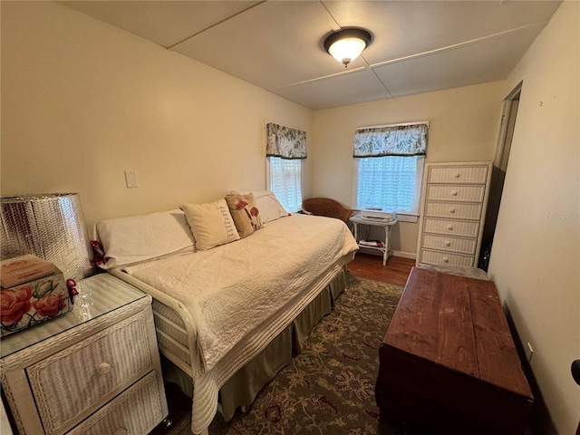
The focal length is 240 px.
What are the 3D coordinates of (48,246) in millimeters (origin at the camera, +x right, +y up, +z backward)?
(-1211, -143, -1185)

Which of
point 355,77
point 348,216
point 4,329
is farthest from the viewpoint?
point 348,216

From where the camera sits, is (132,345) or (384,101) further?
(384,101)

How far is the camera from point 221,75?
93.7 inches

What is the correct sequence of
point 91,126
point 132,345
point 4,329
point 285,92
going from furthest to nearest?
point 285,92
point 91,126
point 132,345
point 4,329

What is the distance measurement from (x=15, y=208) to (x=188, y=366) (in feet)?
3.58

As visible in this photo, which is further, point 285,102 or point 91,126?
point 285,102

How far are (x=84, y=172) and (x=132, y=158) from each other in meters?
0.32

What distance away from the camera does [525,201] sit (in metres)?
1.57

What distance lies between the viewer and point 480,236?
2613 mm

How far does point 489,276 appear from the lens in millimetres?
2193

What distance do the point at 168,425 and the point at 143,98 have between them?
84.5 inches

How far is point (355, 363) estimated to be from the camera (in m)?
1.66

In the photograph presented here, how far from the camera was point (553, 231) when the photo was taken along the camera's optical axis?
1.16m

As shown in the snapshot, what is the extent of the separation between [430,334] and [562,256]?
2.20 feet

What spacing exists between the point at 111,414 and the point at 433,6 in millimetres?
2744

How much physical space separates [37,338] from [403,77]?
3355 mm

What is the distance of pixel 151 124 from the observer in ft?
6.16

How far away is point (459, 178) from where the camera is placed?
2.65 m

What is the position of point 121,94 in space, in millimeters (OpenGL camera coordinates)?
(-1199, 876, -1686)

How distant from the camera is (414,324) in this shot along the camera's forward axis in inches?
50.5

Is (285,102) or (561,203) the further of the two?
(285,102)

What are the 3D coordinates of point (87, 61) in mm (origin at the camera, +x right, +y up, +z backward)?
(-1296, 1000, -1512)
